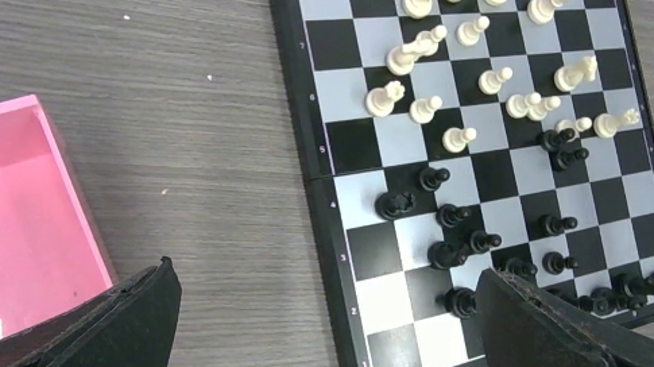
Question: closer to the fingertips — the white pawn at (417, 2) or the board at (405, 350)?
1. the board 2. the white pawn
Answer: 1

Question: quick one: does the pink box at (4, 238) move right or left to get to the white pawn?
1. right 2. left
Answer: 1

Question: Considering only the image's vertical axis, to reach the white pawn, which way does the pink box at (4, 238) need to move?
1. down 2. up
Answer: 2

